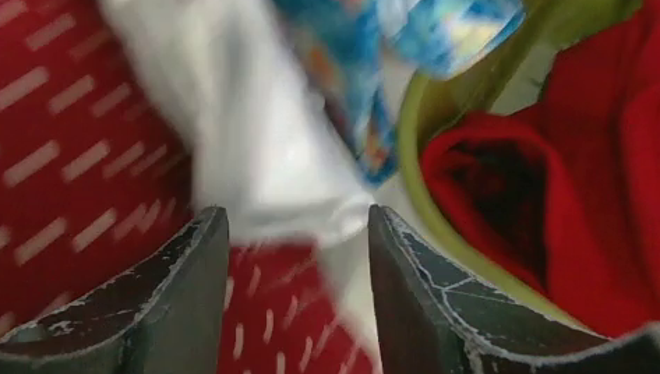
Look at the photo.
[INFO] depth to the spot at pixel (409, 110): 12 in
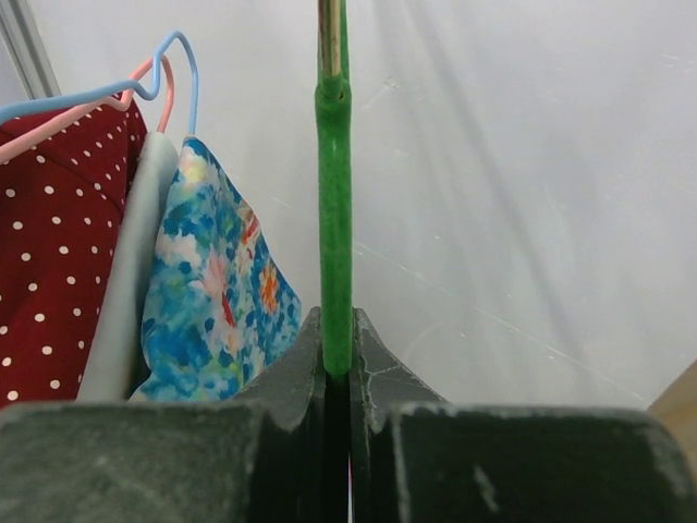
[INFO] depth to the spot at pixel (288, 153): 17 in
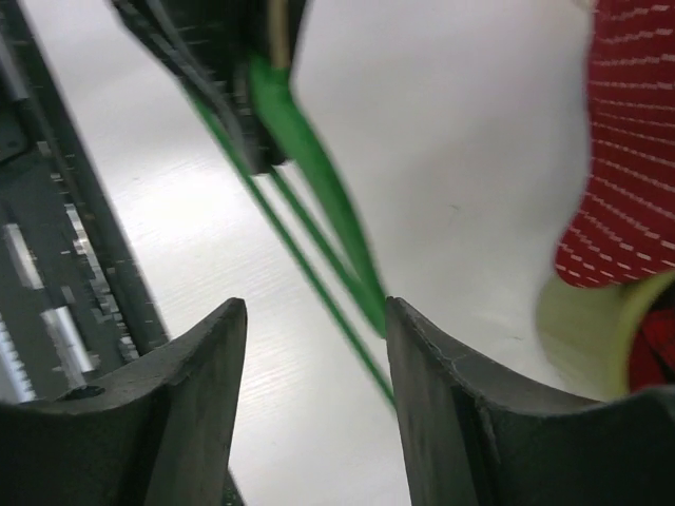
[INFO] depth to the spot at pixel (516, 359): 17 in
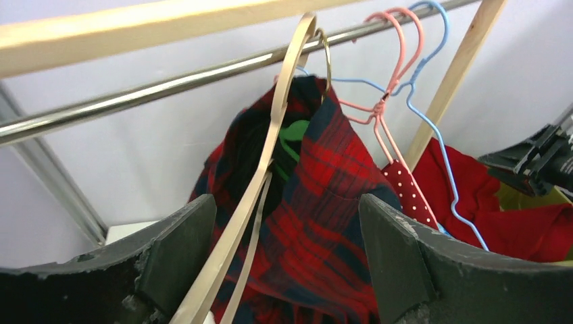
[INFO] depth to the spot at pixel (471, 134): 30 in
